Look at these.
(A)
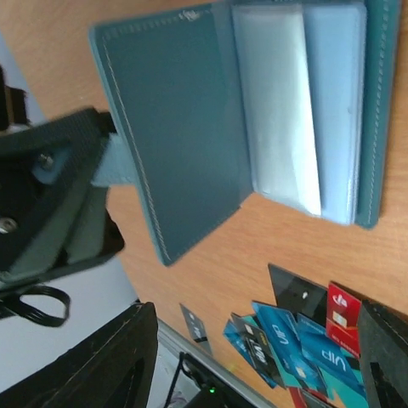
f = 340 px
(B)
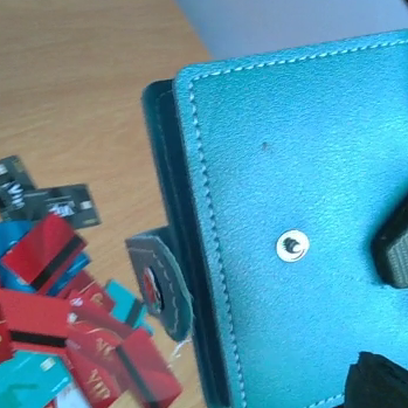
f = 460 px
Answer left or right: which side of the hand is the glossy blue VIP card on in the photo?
left
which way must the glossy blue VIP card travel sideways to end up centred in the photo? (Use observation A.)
left
